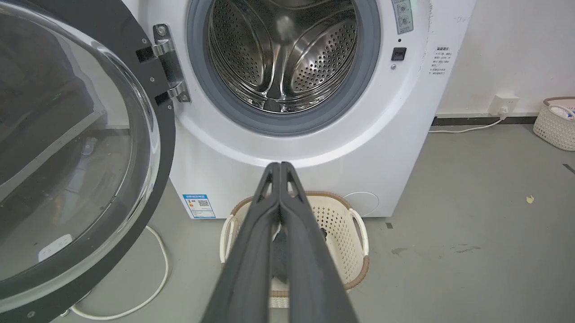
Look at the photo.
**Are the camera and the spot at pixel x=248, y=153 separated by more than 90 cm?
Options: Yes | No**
No

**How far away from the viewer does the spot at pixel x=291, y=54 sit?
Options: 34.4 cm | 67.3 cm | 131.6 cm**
67.3 cm

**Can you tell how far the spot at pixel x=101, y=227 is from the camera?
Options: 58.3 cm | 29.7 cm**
29.7 cm

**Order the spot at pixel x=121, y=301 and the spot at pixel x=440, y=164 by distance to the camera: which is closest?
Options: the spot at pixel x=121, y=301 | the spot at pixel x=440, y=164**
the spot at pixel x=121, y=301

